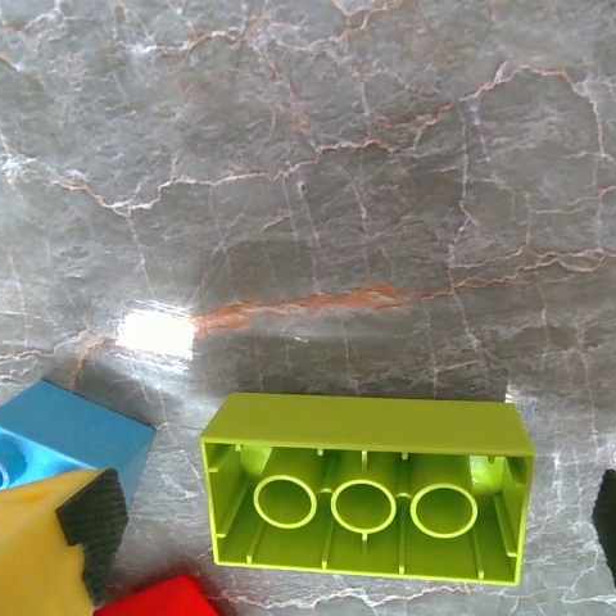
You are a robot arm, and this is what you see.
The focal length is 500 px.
the light blue brick at (58, 443) offset from the fingertips along pointing direction: 1.5 cm
Euclidean distance to the yellow-green brick at (367, 488) from fingertips: 1.2 cm
the light blue brick at (58, 443) sideways correction: 6.5 cm left
